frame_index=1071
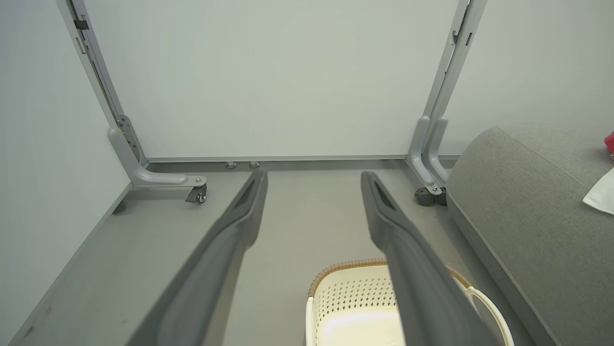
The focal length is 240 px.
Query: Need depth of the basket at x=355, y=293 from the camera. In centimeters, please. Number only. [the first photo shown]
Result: 50.9
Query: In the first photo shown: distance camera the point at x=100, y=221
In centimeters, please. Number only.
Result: 58.4
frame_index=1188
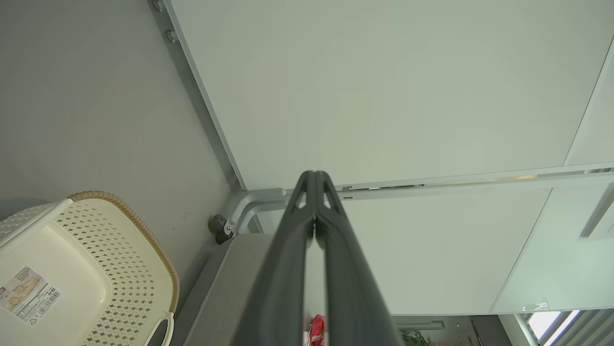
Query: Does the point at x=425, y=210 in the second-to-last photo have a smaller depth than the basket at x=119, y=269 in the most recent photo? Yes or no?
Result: No
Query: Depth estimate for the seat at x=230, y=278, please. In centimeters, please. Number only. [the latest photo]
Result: 67.9
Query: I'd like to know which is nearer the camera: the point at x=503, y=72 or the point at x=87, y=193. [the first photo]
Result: point at x=87, y=193
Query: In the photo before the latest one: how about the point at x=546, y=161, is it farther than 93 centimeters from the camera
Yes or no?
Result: No
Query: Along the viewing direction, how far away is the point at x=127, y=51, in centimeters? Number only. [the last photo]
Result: 58.0
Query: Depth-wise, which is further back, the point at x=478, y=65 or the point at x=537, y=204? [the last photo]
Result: point at x=537, y=204
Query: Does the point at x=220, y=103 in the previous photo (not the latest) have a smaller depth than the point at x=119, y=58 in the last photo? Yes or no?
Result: No
